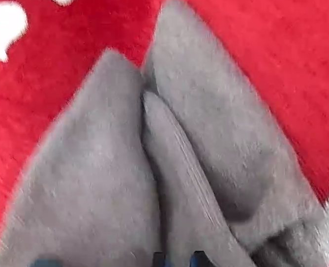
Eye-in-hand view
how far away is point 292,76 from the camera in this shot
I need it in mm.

Roughly 102 mm.

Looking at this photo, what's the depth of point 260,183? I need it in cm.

Roughly 10.5 cm.

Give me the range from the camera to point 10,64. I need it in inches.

Somewhere near 9.1 in.

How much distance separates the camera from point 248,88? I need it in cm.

The camera is 12.2 cm from point 248,88.

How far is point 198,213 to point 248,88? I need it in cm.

Approximately 5.5 cm.

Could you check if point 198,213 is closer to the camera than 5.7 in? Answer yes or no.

Yes

